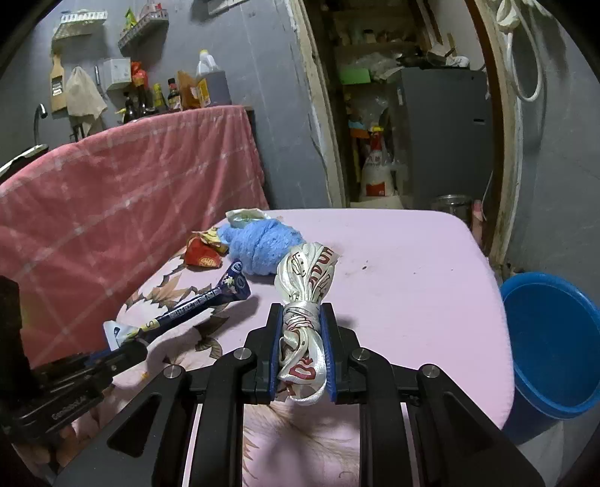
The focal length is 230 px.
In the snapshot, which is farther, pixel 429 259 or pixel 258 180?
pixel 258 180

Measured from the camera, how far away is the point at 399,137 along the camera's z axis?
113.7 cm

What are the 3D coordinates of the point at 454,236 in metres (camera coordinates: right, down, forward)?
(0.204, -0.017, 0.250)

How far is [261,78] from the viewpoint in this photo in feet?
2.029

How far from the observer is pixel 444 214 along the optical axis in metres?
0.302

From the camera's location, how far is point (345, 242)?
29.4 cm

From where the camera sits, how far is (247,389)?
64 mm

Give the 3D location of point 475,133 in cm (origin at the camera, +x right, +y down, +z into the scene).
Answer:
(87.5, -57.3, 76.8)

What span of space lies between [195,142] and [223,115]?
152 mm

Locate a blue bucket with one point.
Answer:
[551, 348]

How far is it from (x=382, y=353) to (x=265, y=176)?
78.5 centimetres

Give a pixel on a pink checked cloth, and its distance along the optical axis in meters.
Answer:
[123, 187], 0.289 meters

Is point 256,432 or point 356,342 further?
point 256,432

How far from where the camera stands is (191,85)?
1.848ft

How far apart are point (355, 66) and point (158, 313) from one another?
198.0 cm

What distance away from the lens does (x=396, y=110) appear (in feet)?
3.416

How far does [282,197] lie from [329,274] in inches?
29.96

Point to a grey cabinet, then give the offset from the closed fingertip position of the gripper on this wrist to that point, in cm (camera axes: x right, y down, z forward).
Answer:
(443, 124), offset (68.5, -62.9, 67.9)

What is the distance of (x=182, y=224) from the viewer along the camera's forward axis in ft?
1.376

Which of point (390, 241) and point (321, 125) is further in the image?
point (321, 125)
